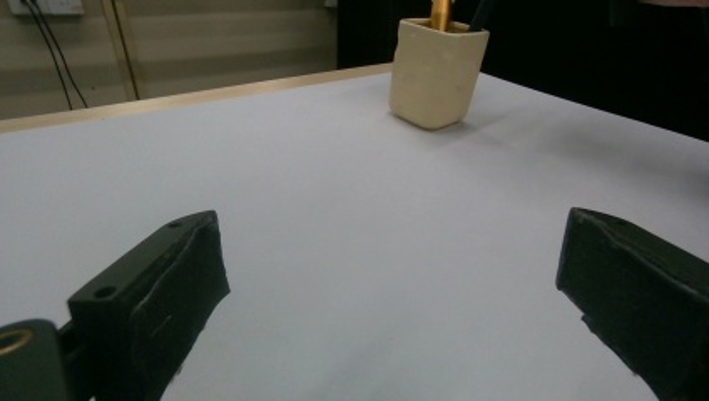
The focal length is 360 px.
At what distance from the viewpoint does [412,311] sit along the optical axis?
21.3cm

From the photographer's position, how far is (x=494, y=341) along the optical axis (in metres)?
0.201

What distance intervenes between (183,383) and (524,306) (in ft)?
0.638

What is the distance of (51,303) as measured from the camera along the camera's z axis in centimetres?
19.4

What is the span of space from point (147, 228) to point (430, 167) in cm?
24.8

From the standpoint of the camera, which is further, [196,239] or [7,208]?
[7,208]

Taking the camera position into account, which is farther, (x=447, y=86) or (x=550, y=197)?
(x=447, y=86)

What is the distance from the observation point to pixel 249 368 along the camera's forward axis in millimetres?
176

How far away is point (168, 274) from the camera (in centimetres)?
6.9

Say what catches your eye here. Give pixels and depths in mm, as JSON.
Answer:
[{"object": "cup", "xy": [437, 72], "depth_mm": 388}]

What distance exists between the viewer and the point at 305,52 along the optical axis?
1.787m

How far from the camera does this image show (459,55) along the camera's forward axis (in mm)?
380

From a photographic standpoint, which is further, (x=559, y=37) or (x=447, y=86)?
(x=559, y=37)

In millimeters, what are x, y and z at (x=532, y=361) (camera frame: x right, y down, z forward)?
(95, 86, 193)

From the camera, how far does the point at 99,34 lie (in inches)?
47.49

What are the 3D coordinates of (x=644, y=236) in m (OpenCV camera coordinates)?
(0.061, 0.008, 0.076)

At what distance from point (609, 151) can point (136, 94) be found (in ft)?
4.997

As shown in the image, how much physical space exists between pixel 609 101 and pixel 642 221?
607 millimetres
